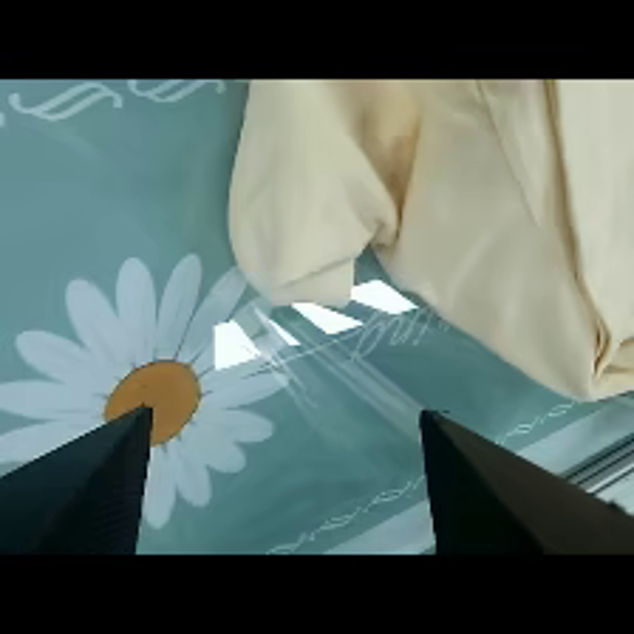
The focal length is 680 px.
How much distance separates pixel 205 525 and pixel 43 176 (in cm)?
16.5

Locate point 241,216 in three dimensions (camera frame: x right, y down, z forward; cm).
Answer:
(-1.9, -3.9, 23.7)

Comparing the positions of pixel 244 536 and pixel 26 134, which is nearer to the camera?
pixel 26 134

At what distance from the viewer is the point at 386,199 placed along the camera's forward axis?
252 millimetres

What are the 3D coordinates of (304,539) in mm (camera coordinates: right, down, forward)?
(4, 105, 338)

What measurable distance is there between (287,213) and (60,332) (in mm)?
85

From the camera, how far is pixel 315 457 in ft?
1.039

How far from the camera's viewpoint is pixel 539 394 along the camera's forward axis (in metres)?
0.403

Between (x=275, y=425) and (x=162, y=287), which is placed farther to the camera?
(x=275, y=425)

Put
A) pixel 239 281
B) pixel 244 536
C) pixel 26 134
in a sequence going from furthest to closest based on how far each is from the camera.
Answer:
pixel 244 536
pixel 239 281
pixel 26 134

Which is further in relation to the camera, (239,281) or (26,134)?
(239,281)

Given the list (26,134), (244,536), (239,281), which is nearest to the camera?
(26,134)

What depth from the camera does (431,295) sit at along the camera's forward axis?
0.916ft

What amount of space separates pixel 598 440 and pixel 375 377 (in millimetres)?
243

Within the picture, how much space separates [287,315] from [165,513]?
0.315ft

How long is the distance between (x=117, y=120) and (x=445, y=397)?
22.1 centimetres

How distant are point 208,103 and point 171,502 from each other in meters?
0.158

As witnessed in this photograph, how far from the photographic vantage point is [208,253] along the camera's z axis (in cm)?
24.0

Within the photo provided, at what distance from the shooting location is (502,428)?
397 mm

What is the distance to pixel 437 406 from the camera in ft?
1.156

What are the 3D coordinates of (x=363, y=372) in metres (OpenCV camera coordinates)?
(0.031, 0.020, 0.310)

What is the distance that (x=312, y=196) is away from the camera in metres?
0.235

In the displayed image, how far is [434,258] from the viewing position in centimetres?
27.0
